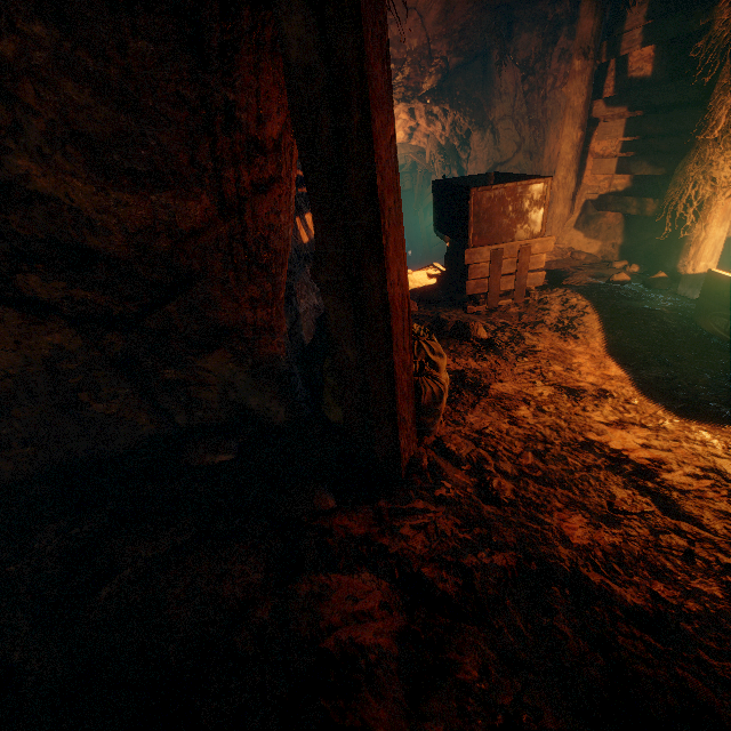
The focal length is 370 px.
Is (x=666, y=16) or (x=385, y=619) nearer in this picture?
(x=385, y=619)

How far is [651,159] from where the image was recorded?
16.6 ft

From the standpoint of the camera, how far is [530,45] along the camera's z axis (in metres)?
7.04

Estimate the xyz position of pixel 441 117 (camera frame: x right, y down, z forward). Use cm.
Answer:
(207, -675, 994)

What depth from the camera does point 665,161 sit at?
192 inches

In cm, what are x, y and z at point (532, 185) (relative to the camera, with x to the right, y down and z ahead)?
(200, -215, 437)

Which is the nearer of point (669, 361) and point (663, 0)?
point (669, 361)

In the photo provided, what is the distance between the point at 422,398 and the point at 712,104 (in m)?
4.65

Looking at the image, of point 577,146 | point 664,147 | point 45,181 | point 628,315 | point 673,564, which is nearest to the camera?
point 673,564

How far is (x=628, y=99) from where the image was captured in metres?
5.20

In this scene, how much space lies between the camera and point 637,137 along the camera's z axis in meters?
5.44

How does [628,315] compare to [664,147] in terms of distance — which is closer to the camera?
[628,315]

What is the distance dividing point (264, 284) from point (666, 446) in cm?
304

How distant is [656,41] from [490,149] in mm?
4957

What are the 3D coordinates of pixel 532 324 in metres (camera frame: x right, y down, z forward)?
(2.01, -0.49, 4.40)

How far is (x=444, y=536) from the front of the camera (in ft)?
7.10

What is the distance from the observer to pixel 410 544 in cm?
215

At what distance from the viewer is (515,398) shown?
10.8ft

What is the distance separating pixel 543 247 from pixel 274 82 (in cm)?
377

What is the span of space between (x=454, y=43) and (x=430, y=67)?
2.34ft

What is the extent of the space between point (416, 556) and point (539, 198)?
170 inches

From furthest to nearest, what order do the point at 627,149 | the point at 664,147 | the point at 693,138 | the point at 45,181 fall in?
the point at 627,149
the point at 664,147
the point at 693,138
the point at 45,181

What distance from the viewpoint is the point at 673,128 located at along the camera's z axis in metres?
4.70
